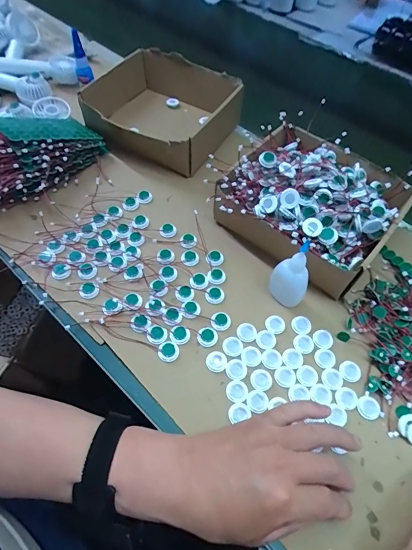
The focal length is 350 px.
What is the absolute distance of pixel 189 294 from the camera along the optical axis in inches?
16.91

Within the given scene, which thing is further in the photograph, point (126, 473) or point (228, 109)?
point (228, 109)

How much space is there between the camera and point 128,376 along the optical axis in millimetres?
384

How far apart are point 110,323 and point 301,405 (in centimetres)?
22.1

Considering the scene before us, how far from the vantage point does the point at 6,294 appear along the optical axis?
1.221 m

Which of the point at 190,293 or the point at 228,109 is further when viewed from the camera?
the point at 228,109

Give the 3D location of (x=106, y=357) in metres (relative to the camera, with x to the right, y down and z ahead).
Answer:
(-0.113, 0.093, 0.395)

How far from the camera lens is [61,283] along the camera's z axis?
429 mm

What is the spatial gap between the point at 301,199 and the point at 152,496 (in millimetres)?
337

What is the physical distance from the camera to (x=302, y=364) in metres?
0.391

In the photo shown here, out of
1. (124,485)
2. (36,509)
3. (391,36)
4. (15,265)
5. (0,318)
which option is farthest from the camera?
(0,318)

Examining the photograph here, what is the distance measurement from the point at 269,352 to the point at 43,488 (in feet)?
0.816

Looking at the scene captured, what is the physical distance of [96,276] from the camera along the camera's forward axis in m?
0.438

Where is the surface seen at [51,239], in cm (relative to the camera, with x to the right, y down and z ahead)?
(-20.3, -4.7, 45.9)

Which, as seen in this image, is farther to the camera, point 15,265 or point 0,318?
point 0,318

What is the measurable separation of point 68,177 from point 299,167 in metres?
0.335

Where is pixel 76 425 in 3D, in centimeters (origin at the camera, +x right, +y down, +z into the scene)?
(-11.3, 13.2, 30.6)

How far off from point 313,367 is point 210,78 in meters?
0.496

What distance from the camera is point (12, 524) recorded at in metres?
0.311

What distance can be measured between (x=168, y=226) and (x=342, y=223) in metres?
0.224

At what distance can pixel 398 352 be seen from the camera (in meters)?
0.386

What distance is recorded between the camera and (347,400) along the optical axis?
370mm

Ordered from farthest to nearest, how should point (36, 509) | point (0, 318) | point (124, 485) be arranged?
point (0, 318), point (36, 509), point (124, 485)
